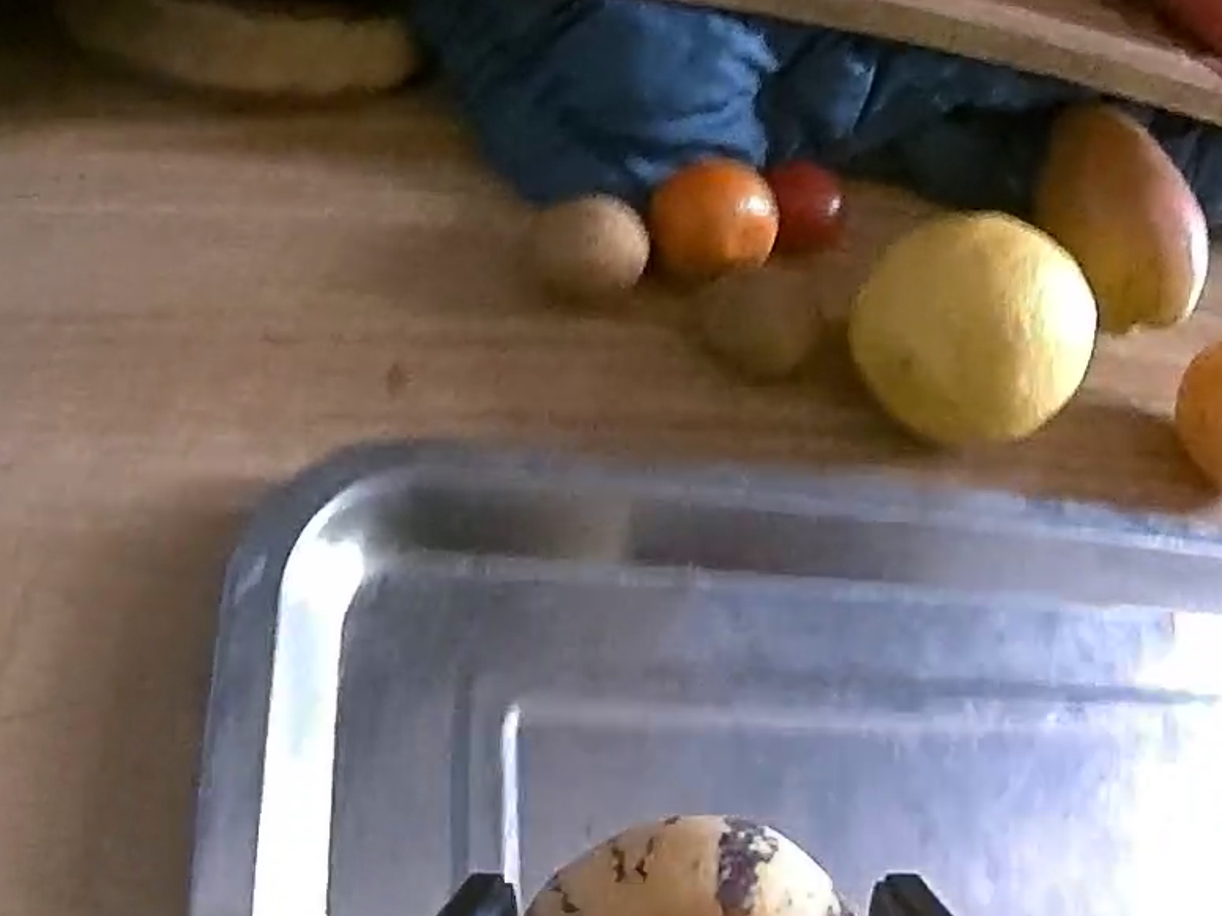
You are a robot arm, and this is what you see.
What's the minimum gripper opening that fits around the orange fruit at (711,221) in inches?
around 1.3in
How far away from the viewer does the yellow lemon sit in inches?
around 9.9in
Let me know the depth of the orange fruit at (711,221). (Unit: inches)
around 10.9in
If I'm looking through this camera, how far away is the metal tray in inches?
around 10.1in
